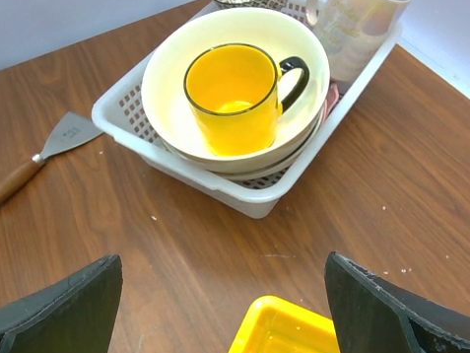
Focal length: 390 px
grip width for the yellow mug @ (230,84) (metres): 0.10
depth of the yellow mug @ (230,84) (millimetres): 412
